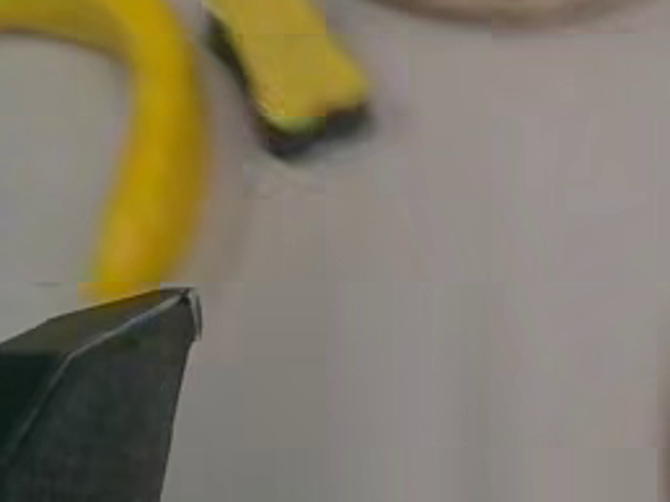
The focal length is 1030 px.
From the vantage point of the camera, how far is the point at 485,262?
295mm

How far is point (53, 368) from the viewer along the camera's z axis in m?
0.076

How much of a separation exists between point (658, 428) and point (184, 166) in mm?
147

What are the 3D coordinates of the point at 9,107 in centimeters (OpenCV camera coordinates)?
(-10.3, -4.6, 34.2)

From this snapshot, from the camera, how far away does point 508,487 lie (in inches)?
10.09

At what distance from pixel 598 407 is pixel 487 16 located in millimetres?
148

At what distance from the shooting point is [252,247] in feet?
1.010

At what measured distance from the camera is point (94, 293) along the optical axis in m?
0.271

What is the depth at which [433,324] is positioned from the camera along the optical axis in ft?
0.938

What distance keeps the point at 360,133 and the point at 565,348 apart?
0.099 metres

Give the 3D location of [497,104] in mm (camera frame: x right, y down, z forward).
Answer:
(53, -47, 326)

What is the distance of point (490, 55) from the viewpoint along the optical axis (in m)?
0.338

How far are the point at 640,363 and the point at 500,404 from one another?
40 millimetres

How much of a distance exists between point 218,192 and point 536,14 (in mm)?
124

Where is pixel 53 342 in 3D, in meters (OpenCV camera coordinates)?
(-0.021, 0.007, 0.080)

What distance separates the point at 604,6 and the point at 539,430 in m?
0.160

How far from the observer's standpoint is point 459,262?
296 mm

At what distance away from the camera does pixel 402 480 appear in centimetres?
26.1
